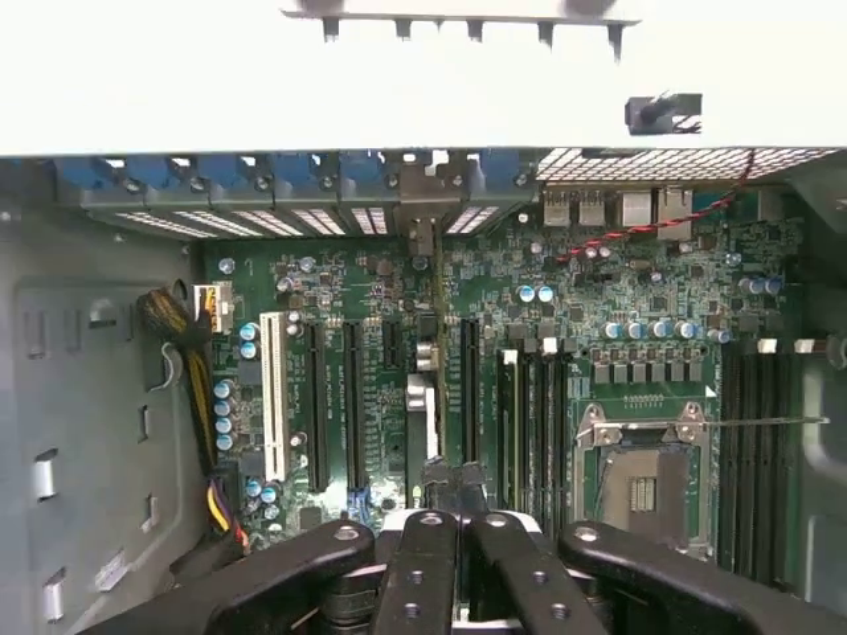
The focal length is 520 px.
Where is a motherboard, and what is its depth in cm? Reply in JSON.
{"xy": [553, 363], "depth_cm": 27.6}
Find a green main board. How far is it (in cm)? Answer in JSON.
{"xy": [363, 281], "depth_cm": 27.4}
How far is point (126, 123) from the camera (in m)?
0.12
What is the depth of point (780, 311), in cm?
28.4
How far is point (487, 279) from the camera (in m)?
0.28
